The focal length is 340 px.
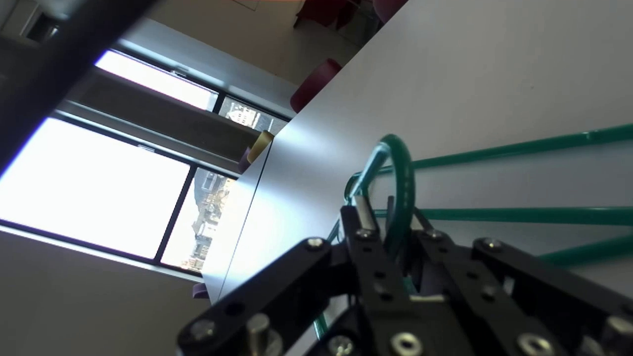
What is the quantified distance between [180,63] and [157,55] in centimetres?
23.9

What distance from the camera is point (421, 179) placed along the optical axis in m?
0.343

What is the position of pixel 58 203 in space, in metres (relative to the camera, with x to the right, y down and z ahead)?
(-2.305, 0.241, 3.082)

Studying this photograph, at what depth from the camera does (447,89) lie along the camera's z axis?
36.1 cm

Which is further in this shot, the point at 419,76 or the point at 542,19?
the point at 419,76

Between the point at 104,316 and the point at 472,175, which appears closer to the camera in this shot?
the point at 472,175

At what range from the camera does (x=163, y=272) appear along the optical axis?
3037 millimetres

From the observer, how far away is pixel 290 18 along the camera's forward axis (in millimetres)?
3133

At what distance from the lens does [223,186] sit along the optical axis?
362.8cm

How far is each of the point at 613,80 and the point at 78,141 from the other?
12.536ft

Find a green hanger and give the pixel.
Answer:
(406, 182)

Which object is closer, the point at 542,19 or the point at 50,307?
the point at 542,19

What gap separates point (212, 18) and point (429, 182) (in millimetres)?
3117

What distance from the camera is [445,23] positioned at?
0.422m

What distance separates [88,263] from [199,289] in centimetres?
136.3

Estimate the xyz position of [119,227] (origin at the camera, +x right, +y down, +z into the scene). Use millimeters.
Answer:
(-1827, 479, 3231)

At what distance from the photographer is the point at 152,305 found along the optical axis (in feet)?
9.747

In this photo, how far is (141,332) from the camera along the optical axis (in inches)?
114.86
